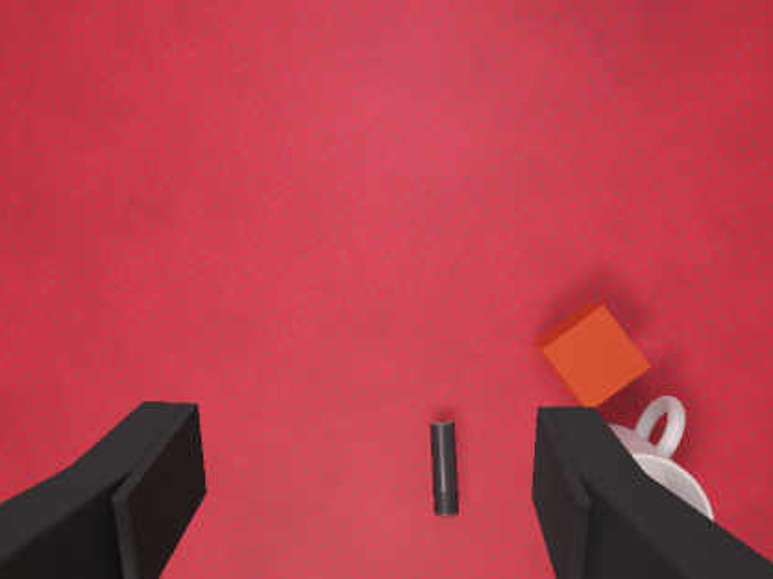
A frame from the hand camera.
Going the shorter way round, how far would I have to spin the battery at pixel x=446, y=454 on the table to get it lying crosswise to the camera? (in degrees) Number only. 87
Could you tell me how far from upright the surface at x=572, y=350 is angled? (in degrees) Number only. 90
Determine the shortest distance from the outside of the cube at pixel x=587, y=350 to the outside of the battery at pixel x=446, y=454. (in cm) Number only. 8.0
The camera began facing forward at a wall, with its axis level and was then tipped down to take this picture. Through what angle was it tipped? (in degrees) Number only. 83
